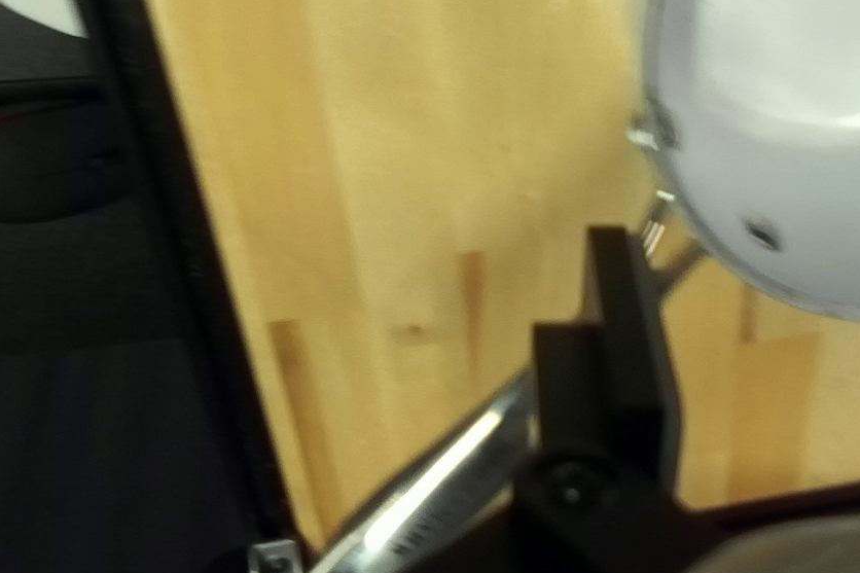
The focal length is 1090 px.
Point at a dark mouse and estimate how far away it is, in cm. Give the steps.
Location: (31, 155)
Edge pixels: (19, 103), (42, 220)
Span in the image = √((42 - 19)² + (220 - 103)²) = 119 px
Real span ≈ 6.2 cm
Distance from the camera = focal length × real span / span in the image = 1090 × 6.2 / 119 = 56.8 cm
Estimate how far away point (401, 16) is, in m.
0.327
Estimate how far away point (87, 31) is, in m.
0.314
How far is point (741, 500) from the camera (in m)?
0.484
